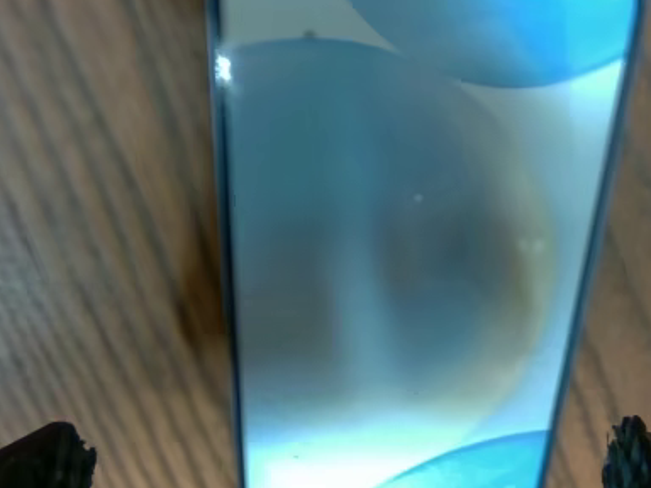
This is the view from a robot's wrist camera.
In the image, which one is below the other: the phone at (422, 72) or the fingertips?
the fingertips
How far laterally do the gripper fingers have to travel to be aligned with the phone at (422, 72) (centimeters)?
right by 1.3 cm
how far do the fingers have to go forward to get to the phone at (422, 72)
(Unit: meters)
0.028 m
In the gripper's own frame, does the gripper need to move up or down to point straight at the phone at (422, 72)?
up
